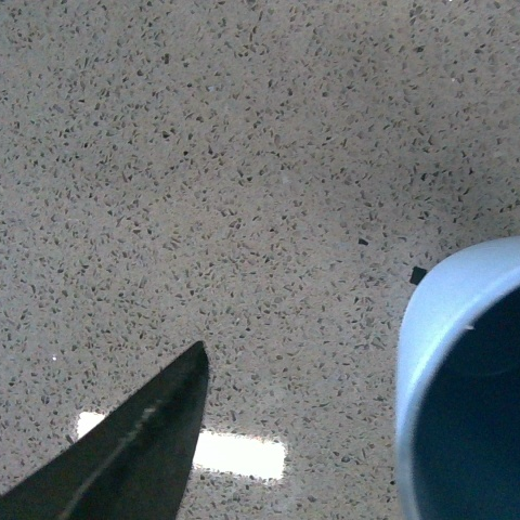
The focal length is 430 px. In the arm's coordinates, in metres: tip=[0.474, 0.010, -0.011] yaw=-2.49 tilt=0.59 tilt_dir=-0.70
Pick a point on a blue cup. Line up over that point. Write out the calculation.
Blue cup: at (430, 359)
Going straight down, the gripper lands at: (366, 329)
Gap right in the picture ≈ 0.012 m
Gap up in the picture ≈ 0.006 m, ignoring height (the point only appears below the landing spot because of the viewpoint)
Picture right, in the arm's axes = (cos(yaw), sin(yaw)) = (cos(-2.49), sin(-2.49)) = (-0.795, -0.606)
Picture up, in the arm's axes = (-sin(yaw), cos(yaw)) = (0.606, -0.795)
Move = gap right × picture right + gap up × picture up = 0.012 × (-0.795, -0.606) + 0.006 × (0.606, -0.795) = (-0.006, -0.012) m
New position = tip + move = (0.474, 0.010) + (-0.006, -0.012) = (0.468, -0.002) m
Distance to move = √((-0.006)² + (-0.012)²) = 0.013 m
Lined up before moving (within 0.02 m)? 0.013 < 0.02, so yes
